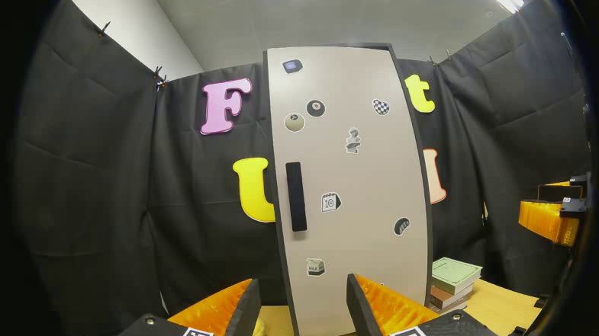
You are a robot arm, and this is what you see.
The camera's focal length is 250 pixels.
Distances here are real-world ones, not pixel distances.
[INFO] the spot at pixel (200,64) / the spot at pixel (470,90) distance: 3378 millimetres.
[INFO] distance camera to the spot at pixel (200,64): 3052 millimetres.
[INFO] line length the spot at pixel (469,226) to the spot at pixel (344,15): 2504 millimetres.
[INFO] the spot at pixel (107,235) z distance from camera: 815 millimetres.
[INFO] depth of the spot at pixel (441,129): 1107 millimetres.
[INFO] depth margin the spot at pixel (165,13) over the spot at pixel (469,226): 931 millimetres.
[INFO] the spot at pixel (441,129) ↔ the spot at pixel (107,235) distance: 1756 millimetres.
